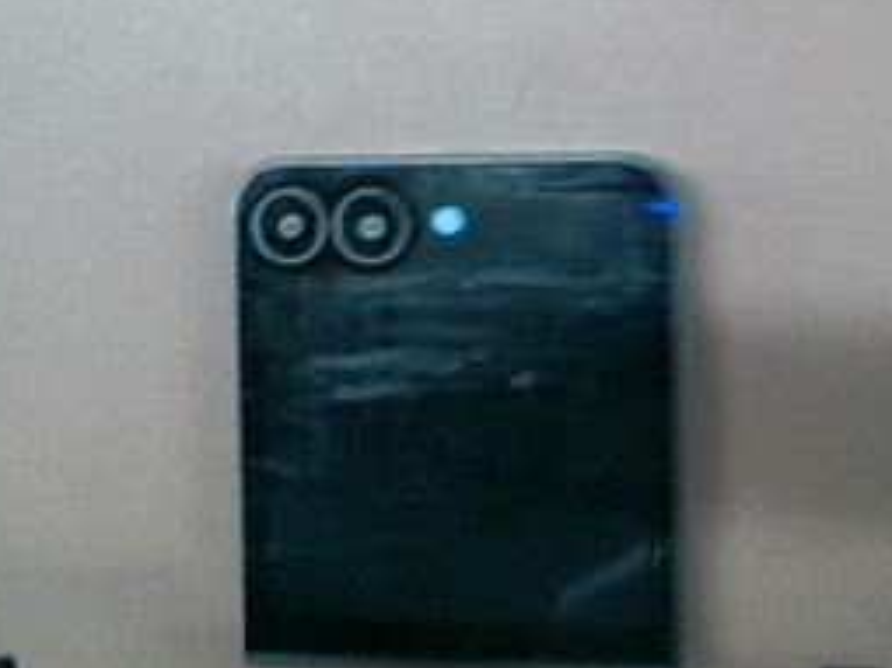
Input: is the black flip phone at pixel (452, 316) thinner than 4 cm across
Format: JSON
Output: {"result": false}
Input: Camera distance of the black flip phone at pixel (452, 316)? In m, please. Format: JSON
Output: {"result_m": 0.219}
